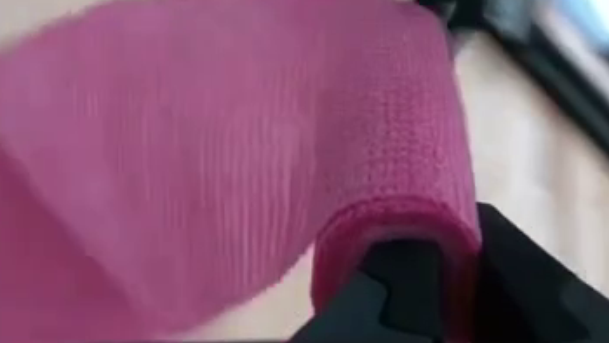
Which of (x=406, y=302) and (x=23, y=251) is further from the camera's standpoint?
(x=23, y=251)

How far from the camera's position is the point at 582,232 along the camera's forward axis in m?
0.497

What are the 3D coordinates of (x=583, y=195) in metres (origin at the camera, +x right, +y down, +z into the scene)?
(0.275, 0.025, 0.524)

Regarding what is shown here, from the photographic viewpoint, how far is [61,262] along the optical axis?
23.7 centimetres

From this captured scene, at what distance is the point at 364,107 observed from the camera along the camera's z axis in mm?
108

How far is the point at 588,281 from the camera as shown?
1.562 feet

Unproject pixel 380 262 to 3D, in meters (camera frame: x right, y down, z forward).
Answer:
(0.011, 0.012, 0.078)

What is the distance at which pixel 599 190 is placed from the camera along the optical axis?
21.69 inches

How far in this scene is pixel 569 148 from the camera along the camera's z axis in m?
0.541

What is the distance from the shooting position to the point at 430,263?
0.078 m

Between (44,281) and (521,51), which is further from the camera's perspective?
(521,51)

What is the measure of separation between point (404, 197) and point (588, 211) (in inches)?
19.93

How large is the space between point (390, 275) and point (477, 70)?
17.52 inches

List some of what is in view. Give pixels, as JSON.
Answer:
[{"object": "bandage", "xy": [220, 141]}]

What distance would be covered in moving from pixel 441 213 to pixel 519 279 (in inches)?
0.66

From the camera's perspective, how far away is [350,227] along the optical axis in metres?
0.087

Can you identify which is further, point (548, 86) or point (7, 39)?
point (548, 86)

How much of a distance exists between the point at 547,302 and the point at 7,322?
207 millimetres
